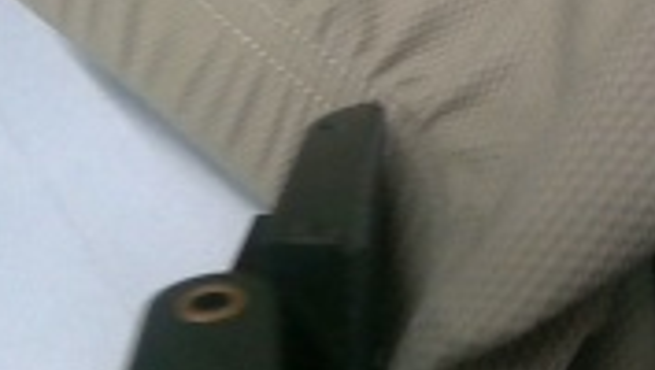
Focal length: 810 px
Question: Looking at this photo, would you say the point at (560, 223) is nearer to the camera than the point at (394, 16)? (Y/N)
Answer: Y

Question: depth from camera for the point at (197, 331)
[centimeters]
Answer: 6.9 cm

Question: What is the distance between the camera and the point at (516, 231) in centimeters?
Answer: 7.5 cm

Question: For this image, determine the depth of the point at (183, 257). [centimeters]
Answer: 14.6 cm

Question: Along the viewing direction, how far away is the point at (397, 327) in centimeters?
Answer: 8.6 cm

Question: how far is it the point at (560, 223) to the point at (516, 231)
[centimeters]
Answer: 0.4 cm

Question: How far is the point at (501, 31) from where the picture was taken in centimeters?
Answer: 10.7 cm

